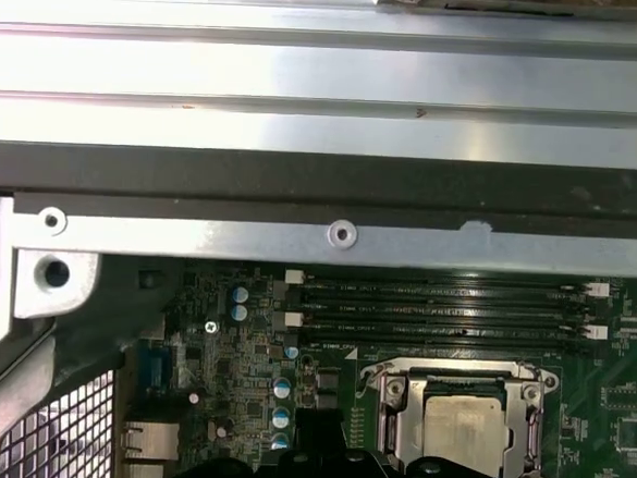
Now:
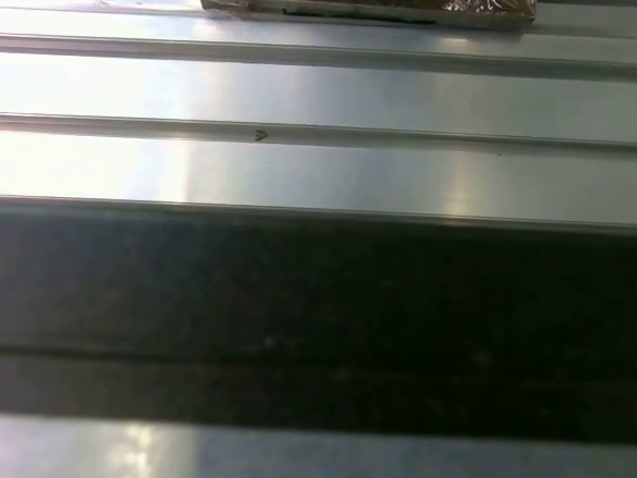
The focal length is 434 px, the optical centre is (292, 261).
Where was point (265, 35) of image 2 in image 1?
[427, 27]
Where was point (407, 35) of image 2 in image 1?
[547, 26]
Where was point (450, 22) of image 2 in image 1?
[585, 14]
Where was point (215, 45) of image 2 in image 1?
[385, 35]
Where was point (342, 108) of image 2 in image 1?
[491, 91]
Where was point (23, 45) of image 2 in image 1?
[220, 34]
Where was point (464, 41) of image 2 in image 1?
[595, 31]
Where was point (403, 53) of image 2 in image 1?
[543, 43]
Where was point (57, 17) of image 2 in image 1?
[249, 10]
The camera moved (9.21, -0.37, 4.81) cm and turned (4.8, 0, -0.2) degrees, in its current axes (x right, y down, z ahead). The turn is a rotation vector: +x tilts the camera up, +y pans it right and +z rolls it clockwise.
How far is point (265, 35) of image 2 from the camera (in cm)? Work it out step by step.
Match in image 1: (427, 27)
Lens distortion: small
Without the rotation = (427, 27) rotated by (-4.8, 0, 0.2) degrees = (422, 72)
Parallax in x = 422 - 265 = 157 px
Pixels from centre = 422 - 292 = 130 px
Depth = (focal length * move right - pixels from centre * move ahead) / parallax = (434 * 9.21 - 130 * 4.81) / 157 = (3997.14 - 625.3) / 157 = 3371.84 / 157 = 21.5 cm
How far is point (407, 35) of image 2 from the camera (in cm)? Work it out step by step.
Match in image 1: (547, 26)
Lens distortion: small
Without the rotation = (547, 26) rotated by (-4.8, 0, 0.2) degrees = (538, 72)
Parallax in x = 538 - 407 = 131 px
Pixels from centre = 538 - 292 = 246 px
Depth = (focal length * move right - pixels from centre * move ahead) / parallax = (434 * 9.21 - 246 * 4.81) / 131 = (3997.14 - 1183.26) / 131 = 2813.88 / 131 = 21.5 cm
